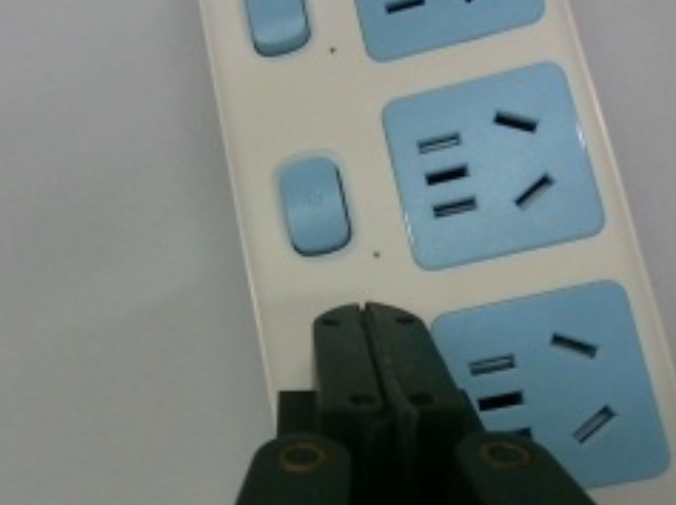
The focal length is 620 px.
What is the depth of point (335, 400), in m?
0.08
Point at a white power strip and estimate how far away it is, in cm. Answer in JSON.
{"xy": [429, 192], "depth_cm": 11.4}
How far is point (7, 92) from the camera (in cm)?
16.7
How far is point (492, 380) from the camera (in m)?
0.11
